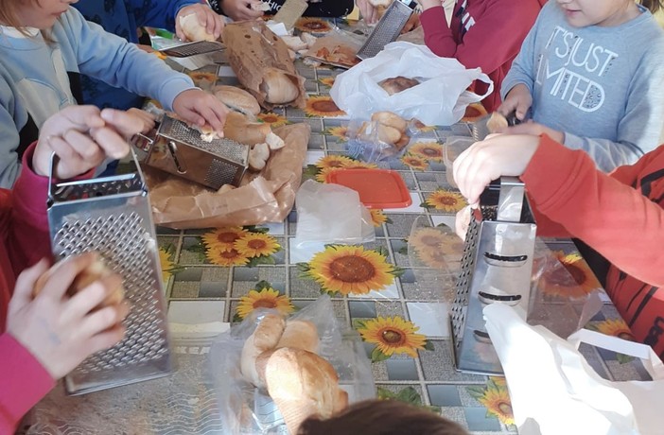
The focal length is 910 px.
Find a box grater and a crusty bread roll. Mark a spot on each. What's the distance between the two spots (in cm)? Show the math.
Box grater: pixel (124, 254), depth ≈ 94.9 cm
Crusty bread roll: pixel (85, 282), depth ≈ 91.0 cm
Difference across the image ≈ 3.9 cm
Depth difference = 94.9 - 91.0 = 3.9 cm
Distance = √(difference across the image² + depth difference²) = √(3.9² + 3.9²) = 5.5 cm
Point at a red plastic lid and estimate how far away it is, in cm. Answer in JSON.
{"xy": [374, 186], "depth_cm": 134.4}
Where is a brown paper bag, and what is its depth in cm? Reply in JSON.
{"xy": [237, 200], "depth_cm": 121.1}
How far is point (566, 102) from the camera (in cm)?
149.0
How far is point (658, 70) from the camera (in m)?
1.355
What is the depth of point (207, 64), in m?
1.730
